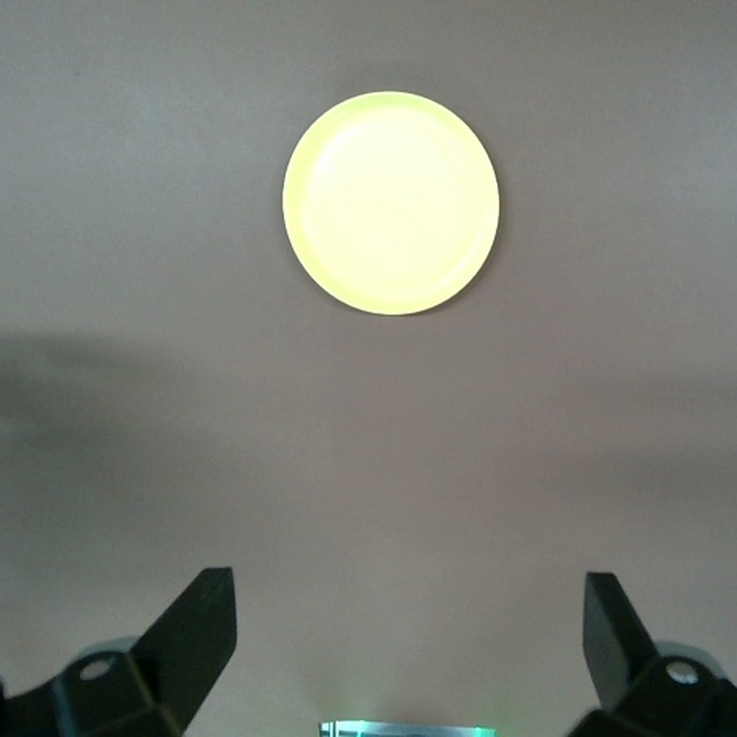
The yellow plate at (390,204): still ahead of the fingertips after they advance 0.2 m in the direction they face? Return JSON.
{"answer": true}

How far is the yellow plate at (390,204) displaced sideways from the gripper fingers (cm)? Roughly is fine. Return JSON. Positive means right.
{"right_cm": -4}

